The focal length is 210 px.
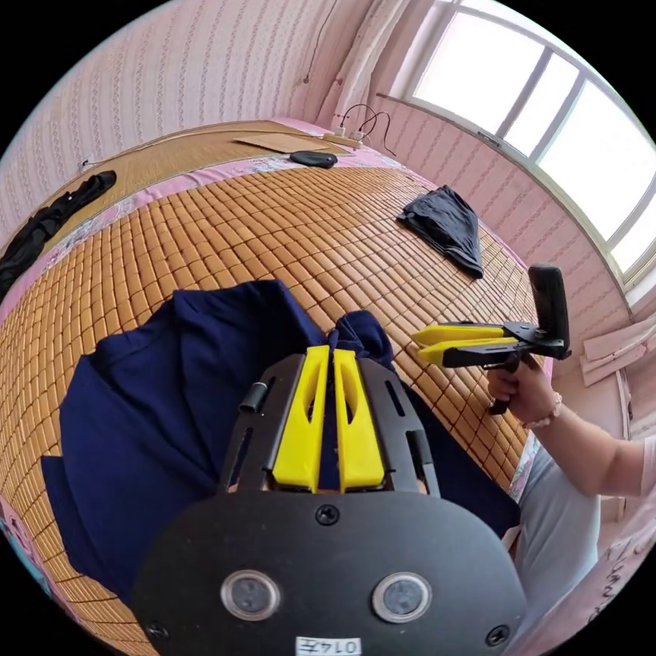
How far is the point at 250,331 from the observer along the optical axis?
9.47 inches

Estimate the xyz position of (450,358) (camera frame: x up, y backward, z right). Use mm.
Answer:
(-31, -207, 133)

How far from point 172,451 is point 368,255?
0.402 meters

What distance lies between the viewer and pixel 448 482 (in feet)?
0.616

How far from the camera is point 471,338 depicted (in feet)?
0.747

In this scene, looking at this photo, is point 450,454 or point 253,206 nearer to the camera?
point 450,454

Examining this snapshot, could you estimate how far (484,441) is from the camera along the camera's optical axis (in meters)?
0.230

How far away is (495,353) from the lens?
0.604ft

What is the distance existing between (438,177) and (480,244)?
0.981 meters

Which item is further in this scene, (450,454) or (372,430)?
(450,454)

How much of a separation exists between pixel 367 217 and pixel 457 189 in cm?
122.7

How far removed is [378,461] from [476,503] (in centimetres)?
27.9

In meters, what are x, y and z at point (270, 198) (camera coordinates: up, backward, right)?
(0.284, -0.415, -0.127)

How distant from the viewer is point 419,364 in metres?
0.272

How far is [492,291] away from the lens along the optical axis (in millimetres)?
437

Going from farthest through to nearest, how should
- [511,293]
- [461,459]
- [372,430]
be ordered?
[511,293] > [461,459] > [372,430]

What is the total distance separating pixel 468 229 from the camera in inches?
20.37

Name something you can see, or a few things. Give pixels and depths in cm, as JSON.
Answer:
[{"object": "dark blue shirt", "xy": [174, 416], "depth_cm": 17.5}, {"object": "woven bamboo mat", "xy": [286, 225], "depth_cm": 36.8}]
